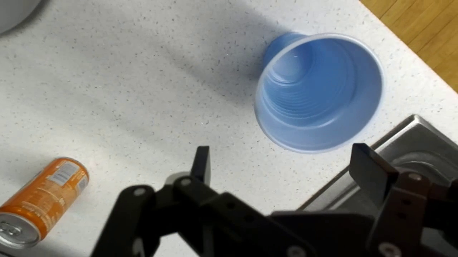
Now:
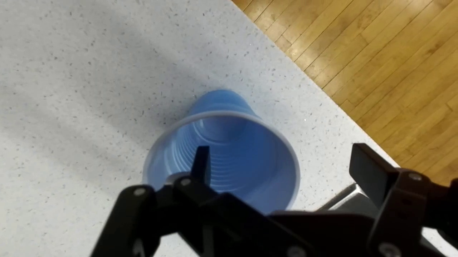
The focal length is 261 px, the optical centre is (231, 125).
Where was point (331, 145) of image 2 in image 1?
[392, 79]
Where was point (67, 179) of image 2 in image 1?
[156, 127]
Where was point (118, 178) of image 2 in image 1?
[198, 123]
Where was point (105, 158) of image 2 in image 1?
[187, 106]
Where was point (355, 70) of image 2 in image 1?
[393, 19]
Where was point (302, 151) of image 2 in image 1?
hidden
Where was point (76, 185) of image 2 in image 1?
[163, 131]
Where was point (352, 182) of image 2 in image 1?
[411, 113]
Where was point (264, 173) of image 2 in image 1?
[342, 98]
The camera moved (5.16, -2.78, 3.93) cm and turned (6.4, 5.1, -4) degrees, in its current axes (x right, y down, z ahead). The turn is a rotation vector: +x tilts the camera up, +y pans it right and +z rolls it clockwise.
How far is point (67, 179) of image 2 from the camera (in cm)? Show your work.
In image 1: (156, 127)
Lens distortion: small
With the camera's turn undone = (156, 127) rotated by (-6.4, -5.1, 4) degrees = (129, 151)
Parallax in x = 129 - 67 = 62 px
Pixels from centre = 129 - 231 = -102 px
Depth = (focal length * move right - pixels from centre * move ahead) / parallax = (261 * 5.16 - (-102) * 3.93) / 62 = (1346.76 - (-400.86)) / 62 = 1747.62 / 62 = 28.2 cm
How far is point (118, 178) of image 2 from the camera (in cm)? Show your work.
In image 1: (198, 123)
Lens distortion: small
With the camera's turn undone = (198, 123) rotated by (-6.4, -5.1, 4) degrees = (173, 149)
Parallax in x = 173 - 118 = 55 px
Pixels from centre = 173 - 231 = -58 px
Depth = (focal length * move right - pixels from centre * move ahead) / parallax = (261 * 5.16 - (-58) * 3.93) / 55 = (1346.76 - (-227.94)) / 55 = 1574.7 / 55 = 28.6 cm
